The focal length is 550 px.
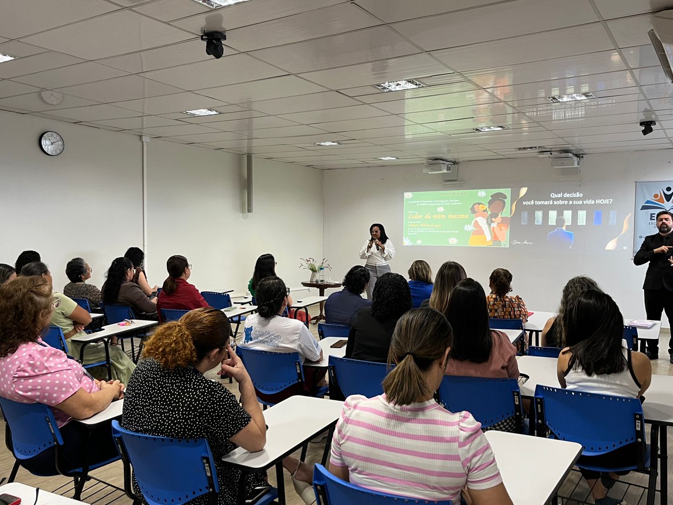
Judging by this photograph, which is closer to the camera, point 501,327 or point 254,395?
point 254,395

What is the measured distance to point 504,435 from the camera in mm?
2056

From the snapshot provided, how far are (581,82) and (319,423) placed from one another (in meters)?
3.74

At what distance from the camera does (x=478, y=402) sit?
104 inches

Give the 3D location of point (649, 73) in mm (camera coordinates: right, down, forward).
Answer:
(2422, -1381, 4166)

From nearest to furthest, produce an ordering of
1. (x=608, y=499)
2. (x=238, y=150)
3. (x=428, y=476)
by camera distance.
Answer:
(x=428, y=476) → (x=608, y=499) → (x=238, y=150)

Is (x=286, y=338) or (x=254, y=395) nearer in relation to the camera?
(x=254, y=395)

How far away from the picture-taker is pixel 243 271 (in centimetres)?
947

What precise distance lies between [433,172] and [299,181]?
8.74 ft

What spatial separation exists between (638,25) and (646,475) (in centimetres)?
274

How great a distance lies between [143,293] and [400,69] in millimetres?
3484

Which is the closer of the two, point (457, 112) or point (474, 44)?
point (474, 44)

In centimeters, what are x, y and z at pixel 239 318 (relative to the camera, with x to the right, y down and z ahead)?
(-104, 71, 589)

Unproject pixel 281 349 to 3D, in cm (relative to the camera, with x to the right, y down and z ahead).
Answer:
(-35, 62, 346)

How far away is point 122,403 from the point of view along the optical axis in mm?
2550

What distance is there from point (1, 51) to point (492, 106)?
13.8ft

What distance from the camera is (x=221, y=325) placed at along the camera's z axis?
2030 millimetres

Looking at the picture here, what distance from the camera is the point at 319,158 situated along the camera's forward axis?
32.0ft

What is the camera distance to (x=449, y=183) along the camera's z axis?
1016 cm

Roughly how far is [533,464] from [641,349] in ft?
12.1

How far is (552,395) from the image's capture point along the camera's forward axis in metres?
2.45

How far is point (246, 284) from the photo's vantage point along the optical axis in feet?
31.5

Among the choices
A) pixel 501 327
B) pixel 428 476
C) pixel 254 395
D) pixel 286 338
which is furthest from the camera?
pixel 501 327
